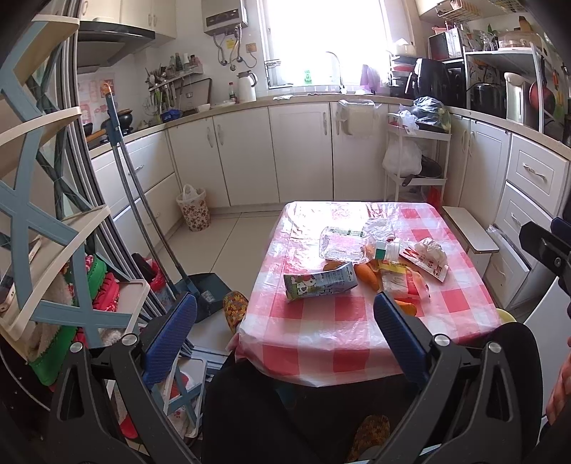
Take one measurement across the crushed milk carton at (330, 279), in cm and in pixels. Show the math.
True span ≈ 12.5 cm
Edges: (285, 288), (356, 275)
Span in the image = sqrt((356 - 285)^2 + (288 - 275)^2) = 72 px
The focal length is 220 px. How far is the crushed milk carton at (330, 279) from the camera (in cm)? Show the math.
Distance = focal length * true span / span in the image = 220 * 12.5 / 72 = 38.2 cm
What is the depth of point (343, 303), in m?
0.368
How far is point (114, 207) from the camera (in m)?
0.893
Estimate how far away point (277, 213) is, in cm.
157.4
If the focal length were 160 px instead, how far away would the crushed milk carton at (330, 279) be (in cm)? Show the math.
Distance = focal length * true span / span in the image = 160 * 12.5 / 72 = 27.8 cm
